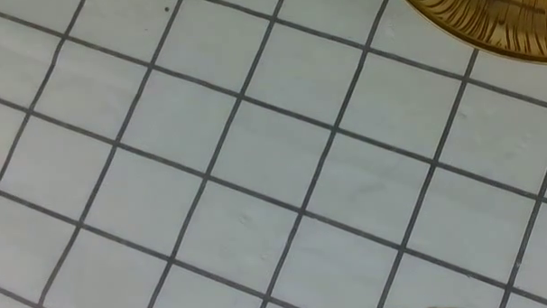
Query: Give the 3D distance separating the spot at pixel 10,200 and the spot at pixel 41,180. (Unit: mm)
Result: 17 mm
Query: the camera and the spot at pixel 59,132 less than 760 mm apart?
Result: Yes
Query: distance from camera to the spot at pixel 223,41 (mm)?
Result: 401 mm
Query: Depth to the spot at pixel 41,180, please. (Unit: mm)
Result: 408 mm
Query: Say the depth of the spot at pixel 138,155. (Unit: mm)
Result: 398 mm
Query: For this photo, is the spot at pixel 403,272 or the spot at pixel 64,81 closer to the camera?
Result: The spot at pixel 403,272
Query: What's the as-the-crow-flies distance from the spot at pixel 223,41 to the spot at pixel 403,272 (mm)?
Result: 142 mm
Query: What depth does the camera see the spot at pixel 10,200 at (mm)?
Result: 410 mm
